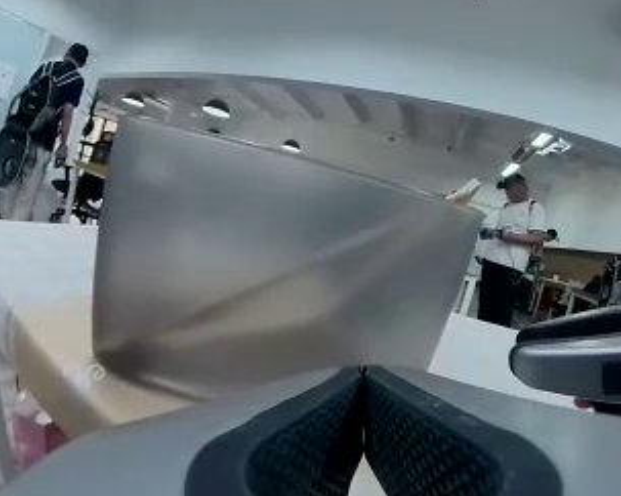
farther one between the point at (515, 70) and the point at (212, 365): the point at (515, 70)
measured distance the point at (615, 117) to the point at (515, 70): 1.199 meters
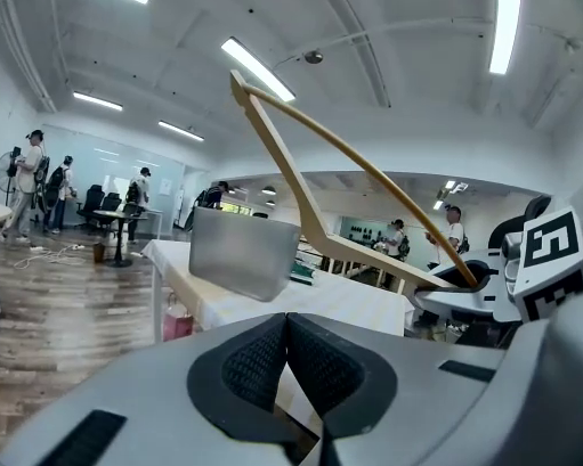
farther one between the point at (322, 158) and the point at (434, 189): the point at (434, 189)
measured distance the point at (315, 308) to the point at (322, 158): 3.787 meters
